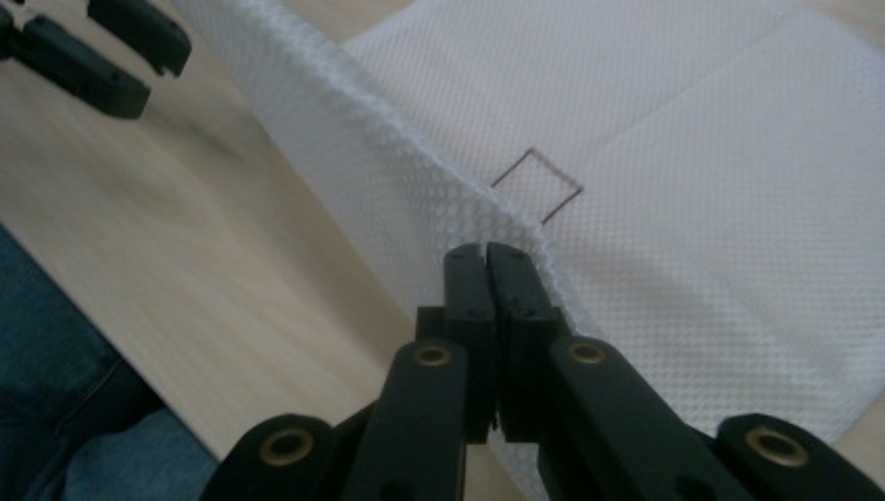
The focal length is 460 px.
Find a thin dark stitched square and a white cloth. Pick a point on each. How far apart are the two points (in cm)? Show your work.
Thin dark stitched square: at (535, 184), depth ~ 21.8 cm
White cloth: at (668, 134), depth ~ 23.3 cm
Gap across the image ~ 7.8 cm
Depth gap = 23.3 - 21.8 = 1.5 cm
Straight-line distance = sqrt(gap across the image**2 + depth gap**2) = sqrt(7.8**2 + 1.5**2) = 7.9 cm
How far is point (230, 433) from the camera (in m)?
0.18
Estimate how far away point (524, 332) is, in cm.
7.6
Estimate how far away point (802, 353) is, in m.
0.18
